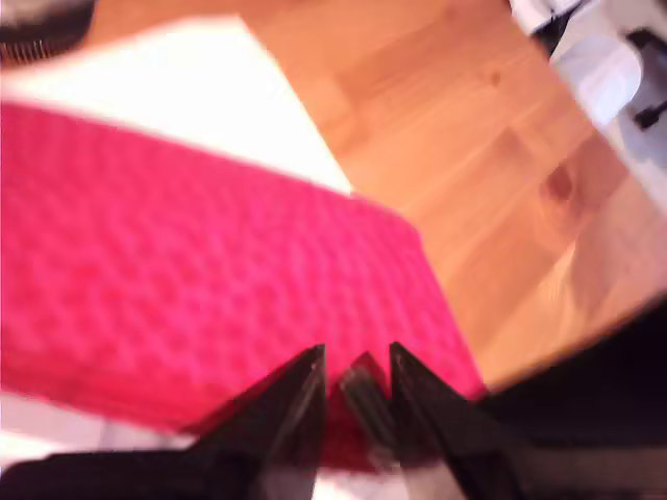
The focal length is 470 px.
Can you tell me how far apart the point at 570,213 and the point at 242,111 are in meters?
0.243

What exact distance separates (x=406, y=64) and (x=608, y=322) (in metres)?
0.226

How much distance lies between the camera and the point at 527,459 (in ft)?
0.185

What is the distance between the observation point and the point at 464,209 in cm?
30.3

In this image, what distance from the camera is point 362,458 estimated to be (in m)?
0.126

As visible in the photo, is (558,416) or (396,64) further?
(396,64)

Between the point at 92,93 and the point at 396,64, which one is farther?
the point at 396,64

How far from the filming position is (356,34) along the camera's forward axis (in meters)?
0.309

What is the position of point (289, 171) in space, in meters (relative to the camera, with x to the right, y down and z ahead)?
(-0.028, -0.046, 0.257)

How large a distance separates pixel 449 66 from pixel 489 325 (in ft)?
0.609

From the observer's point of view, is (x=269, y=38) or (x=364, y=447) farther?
(x=269, y=38)

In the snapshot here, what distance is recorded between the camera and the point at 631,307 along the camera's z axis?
344mm

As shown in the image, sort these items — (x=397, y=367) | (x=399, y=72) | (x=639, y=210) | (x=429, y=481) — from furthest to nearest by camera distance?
(x=639, y=210)
(x=399, y=72)
(x=397, y=367)
(x=429, y=481)

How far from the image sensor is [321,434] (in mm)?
120

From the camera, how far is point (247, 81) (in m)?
0.264

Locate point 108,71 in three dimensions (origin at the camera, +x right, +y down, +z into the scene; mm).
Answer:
(-114, -90, 233)

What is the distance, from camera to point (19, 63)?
0.217 meters

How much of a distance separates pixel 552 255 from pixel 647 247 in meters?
0.107

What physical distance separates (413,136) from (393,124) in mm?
15

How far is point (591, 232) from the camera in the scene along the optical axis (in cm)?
34.9

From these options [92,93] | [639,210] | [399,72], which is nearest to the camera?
[92,93]

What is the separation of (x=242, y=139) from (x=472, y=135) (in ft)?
0.536

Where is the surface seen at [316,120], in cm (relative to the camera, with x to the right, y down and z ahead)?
(-1.4, -7.9, 27.6)
